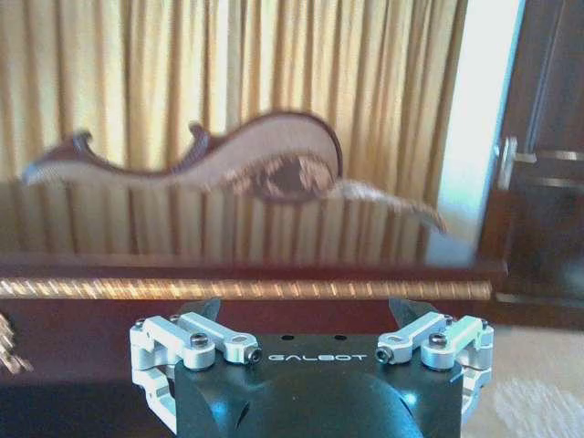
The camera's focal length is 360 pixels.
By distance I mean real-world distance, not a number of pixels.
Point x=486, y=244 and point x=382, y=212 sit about 1.45 meters from each other.
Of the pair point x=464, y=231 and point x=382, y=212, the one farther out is point x=464, y=231.
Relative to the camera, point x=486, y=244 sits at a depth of 1.87 meters.
